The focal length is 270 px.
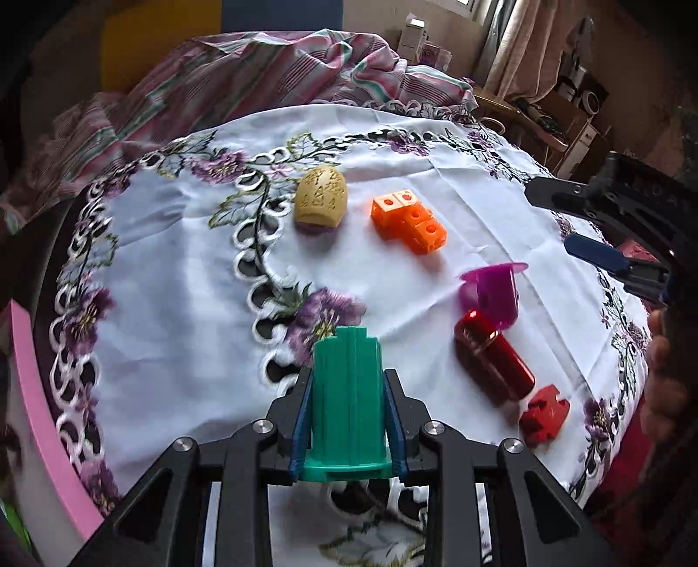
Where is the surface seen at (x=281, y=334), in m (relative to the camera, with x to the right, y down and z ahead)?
(-0.040, 0.018, 0.160)

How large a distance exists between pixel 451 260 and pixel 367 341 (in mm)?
151

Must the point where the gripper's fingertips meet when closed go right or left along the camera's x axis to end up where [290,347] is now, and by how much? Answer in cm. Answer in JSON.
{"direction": "left", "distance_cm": 3.3}

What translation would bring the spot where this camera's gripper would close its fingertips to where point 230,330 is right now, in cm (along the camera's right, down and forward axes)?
(-7.2, -1.9, 2.5)

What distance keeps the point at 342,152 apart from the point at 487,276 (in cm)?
21.2

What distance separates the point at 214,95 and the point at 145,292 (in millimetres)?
433

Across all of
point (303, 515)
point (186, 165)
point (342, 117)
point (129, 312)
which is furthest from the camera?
point (342, 117)

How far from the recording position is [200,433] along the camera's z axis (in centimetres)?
12.0

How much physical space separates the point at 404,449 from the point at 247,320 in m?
0.125

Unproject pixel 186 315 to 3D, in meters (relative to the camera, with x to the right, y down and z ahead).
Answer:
(-0.105, 0.007, 0.154)

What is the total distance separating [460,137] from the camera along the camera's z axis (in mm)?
374

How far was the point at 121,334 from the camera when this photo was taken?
0.444 ft

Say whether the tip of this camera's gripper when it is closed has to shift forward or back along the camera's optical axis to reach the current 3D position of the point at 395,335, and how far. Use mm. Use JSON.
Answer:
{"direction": "forward", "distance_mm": 43}

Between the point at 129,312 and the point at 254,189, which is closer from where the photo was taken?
the point at 129,312

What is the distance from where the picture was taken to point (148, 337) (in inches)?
5.52

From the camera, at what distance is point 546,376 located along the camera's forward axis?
0.565ft

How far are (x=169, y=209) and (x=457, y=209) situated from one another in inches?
11.34

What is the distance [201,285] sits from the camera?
16.7cm

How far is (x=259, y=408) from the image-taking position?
13.5 centimetres

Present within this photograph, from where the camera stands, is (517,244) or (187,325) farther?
(517,244)

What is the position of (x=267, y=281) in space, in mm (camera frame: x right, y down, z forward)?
(-54, -16, 177)

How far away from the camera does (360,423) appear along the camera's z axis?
0.286ft

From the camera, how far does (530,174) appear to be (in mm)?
365

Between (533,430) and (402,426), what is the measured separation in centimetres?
13.9

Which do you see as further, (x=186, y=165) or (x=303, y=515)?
(x=186, y=165)

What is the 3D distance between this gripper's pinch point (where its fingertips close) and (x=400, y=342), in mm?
55

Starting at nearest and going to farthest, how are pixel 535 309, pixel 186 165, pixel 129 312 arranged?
pixel 129 312, pixel 535 309, pixel 186 165
